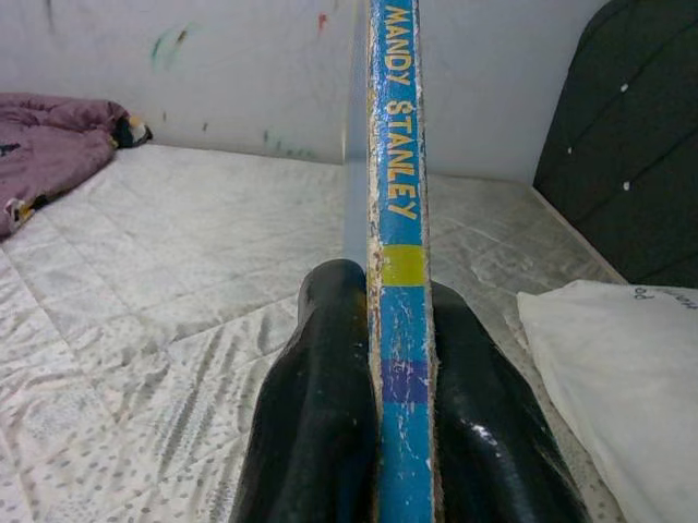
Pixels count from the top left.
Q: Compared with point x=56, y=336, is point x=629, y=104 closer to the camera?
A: no
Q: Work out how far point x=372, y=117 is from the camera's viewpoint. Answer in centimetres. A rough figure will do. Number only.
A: 8
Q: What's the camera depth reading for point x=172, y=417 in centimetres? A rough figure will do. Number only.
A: 52
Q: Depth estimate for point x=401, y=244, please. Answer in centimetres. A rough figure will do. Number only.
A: 7
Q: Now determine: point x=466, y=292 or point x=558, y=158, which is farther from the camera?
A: point x=558, y=158
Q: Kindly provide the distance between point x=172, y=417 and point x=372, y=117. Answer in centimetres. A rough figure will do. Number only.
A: 53
